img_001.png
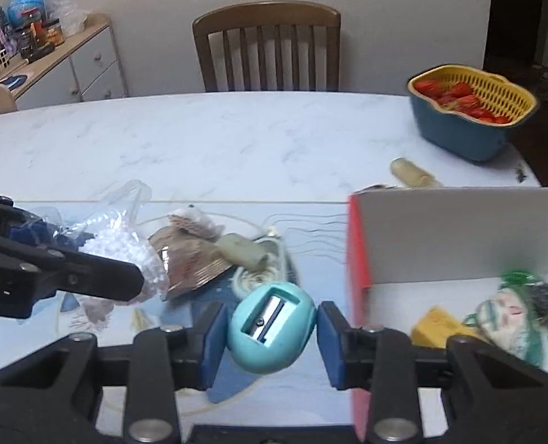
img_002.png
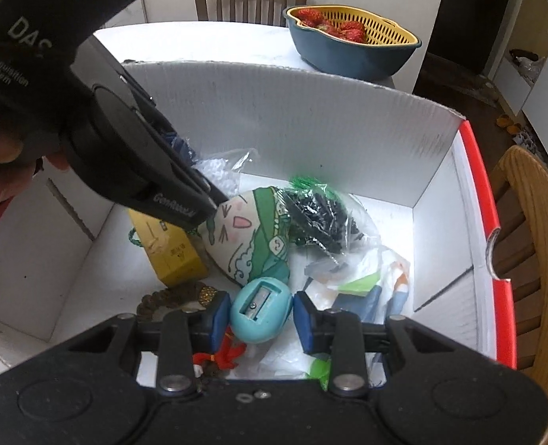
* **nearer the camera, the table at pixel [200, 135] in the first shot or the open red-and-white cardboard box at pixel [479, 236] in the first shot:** open red-and-white cardboard box
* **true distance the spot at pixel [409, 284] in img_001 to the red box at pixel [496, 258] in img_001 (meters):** 0.09
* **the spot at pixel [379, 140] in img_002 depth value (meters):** 0.21
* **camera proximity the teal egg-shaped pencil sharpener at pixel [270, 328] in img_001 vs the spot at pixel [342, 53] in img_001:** teal egg-shaped pencil sharpener at pixel [270, 328] in img_001
